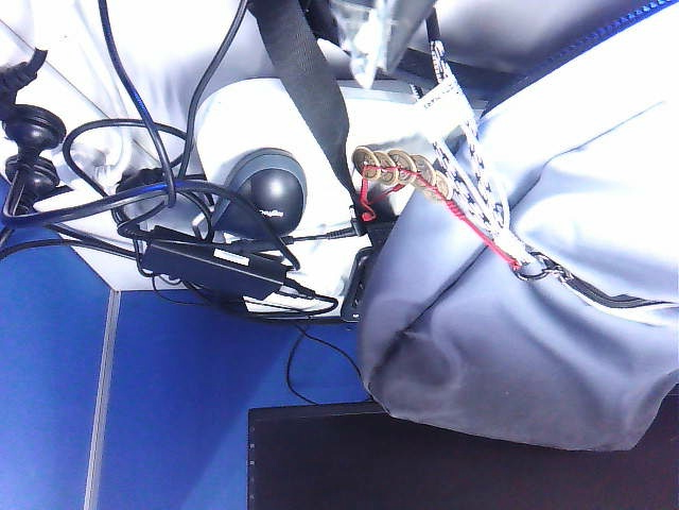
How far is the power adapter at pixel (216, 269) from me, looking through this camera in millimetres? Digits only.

448

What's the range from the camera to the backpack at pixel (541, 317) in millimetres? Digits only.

319

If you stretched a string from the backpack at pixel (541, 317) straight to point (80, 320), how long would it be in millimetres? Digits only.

543

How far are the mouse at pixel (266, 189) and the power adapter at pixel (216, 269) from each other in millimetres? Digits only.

155

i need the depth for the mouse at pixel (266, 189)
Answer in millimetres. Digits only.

319

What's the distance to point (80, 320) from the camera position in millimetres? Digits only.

611

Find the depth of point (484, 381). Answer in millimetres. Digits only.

357

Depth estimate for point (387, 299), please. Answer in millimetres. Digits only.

361

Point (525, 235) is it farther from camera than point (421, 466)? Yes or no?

No.

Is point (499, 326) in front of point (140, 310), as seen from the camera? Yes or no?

Yes.

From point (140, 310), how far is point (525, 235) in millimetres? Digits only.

593

